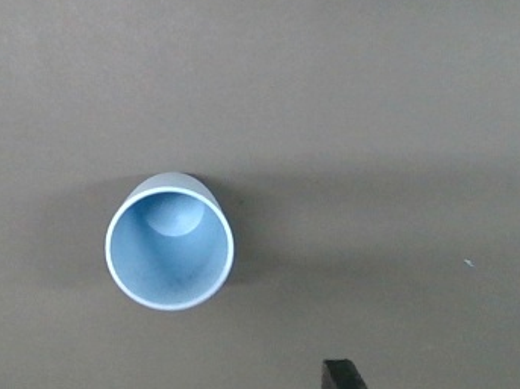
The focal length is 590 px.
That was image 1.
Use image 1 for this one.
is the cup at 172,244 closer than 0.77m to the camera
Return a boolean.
true
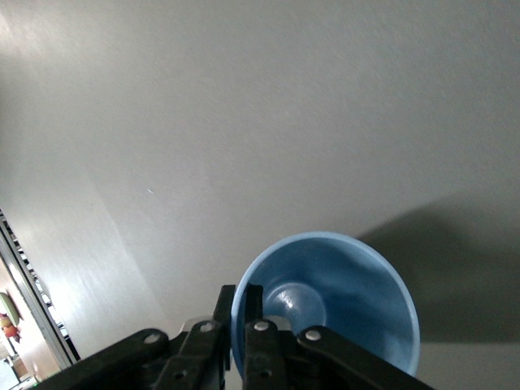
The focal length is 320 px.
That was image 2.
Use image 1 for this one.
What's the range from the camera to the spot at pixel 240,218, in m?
about 0.464m
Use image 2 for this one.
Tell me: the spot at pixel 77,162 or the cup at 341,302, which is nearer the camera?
the cup at 341,302
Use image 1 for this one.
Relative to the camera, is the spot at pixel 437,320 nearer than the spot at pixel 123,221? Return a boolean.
false
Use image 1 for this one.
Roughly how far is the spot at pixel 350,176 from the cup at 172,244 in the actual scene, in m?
about 0.148m
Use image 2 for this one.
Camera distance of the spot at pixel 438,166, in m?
about 0.158m
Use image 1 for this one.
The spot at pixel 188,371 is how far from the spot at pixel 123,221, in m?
about 0.162m
